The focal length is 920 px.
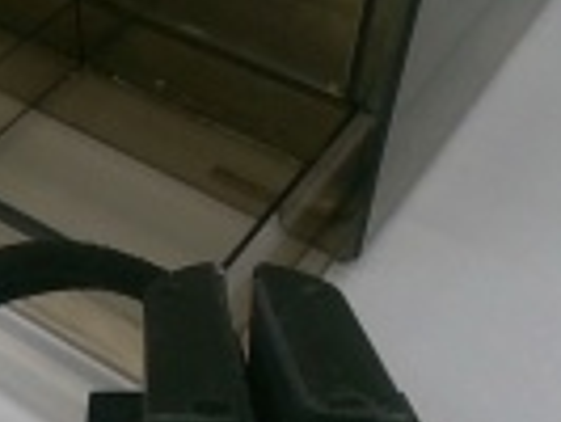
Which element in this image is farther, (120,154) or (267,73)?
(120,154)

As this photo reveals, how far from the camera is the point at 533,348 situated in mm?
176

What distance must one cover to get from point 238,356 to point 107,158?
0.12m

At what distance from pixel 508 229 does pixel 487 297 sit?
1.9 cm

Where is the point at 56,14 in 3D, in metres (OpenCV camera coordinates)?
(-0.048, -0.042, 0.196)

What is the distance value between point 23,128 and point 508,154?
10.7cm

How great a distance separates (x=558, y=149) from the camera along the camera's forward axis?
0.707ft

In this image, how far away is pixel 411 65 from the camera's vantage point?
0.504 feet

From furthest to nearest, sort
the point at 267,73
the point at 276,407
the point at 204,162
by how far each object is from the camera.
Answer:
the point at 204,162 > the point at 267,73 > the point at 276,407

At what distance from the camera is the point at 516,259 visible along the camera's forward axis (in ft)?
0.63

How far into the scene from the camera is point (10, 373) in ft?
0.52

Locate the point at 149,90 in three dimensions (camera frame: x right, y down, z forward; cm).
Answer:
(-3.0, -2.7, 20.9)

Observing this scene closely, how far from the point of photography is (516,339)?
17.7cm

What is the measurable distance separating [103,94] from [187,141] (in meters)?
0.02

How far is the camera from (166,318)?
84 millimetres

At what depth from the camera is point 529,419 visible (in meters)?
0.17

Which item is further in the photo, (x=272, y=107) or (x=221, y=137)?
(x=221, y=137)

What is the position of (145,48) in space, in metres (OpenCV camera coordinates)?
(-0.028, -0.033, 0.189)

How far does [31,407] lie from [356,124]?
7.4 centimetres

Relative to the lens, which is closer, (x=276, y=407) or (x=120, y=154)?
(x=276, y=407)

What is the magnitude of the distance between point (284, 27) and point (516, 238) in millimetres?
70

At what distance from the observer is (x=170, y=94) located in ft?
0.67

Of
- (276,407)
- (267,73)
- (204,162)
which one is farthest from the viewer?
(204,162)
